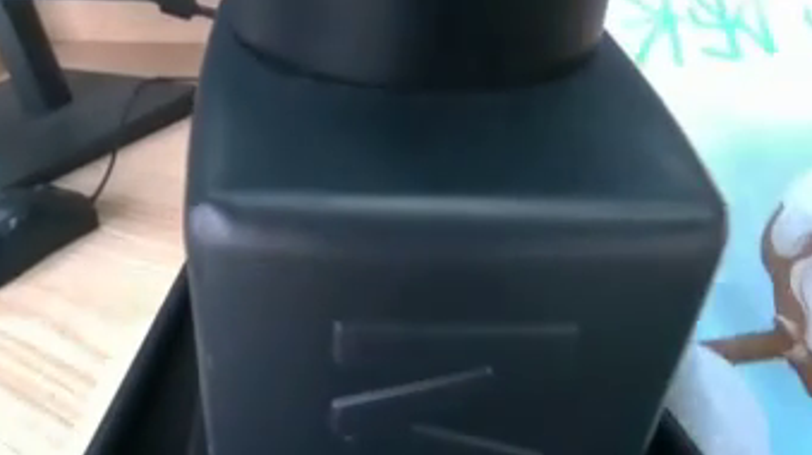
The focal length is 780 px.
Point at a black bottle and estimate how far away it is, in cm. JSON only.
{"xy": [453, 207], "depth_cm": 5.2}
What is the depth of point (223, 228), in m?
0.052
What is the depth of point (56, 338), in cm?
33.3
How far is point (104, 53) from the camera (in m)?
0.700
